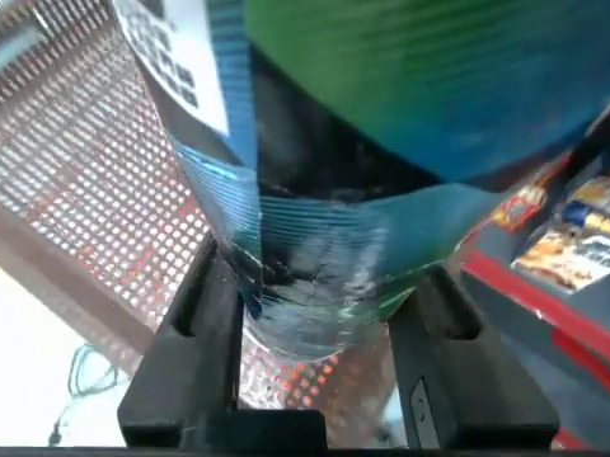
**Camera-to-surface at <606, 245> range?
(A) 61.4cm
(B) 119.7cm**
(A)

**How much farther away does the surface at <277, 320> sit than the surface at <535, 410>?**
2.1cm

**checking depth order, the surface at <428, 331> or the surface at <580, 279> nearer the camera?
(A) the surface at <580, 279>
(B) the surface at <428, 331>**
(B)

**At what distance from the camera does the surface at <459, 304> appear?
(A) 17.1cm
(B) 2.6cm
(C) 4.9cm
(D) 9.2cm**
(D)

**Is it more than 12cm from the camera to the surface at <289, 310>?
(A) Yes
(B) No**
(B)

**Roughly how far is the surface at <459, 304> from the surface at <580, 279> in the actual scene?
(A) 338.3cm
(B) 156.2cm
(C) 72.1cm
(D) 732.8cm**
(C)

